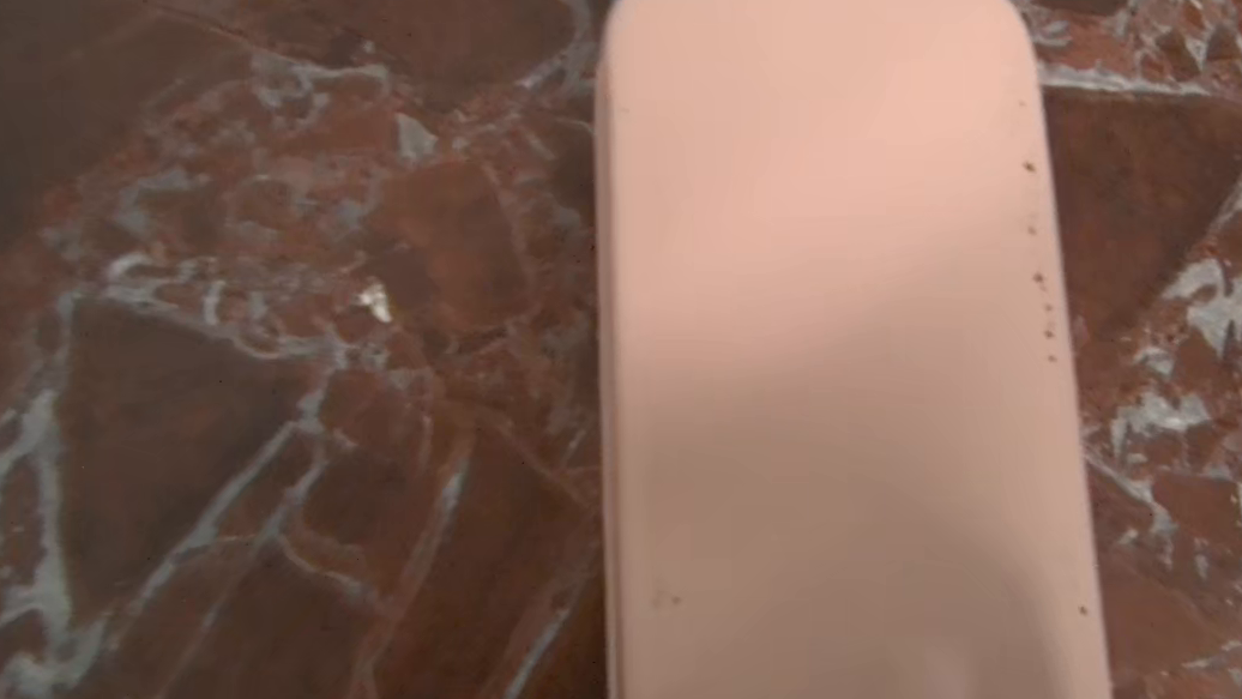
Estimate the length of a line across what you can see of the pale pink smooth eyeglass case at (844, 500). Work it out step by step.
Actual size ≈ 6.8 cm
Opposite edges: (608, 508), (1083, 493)
Apparent size = sqrt((1083 - 608)^2 + (508 - 493)^2) = 475 px
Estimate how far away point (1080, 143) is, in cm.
17.2
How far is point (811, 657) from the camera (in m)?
0.11
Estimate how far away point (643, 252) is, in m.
0.11
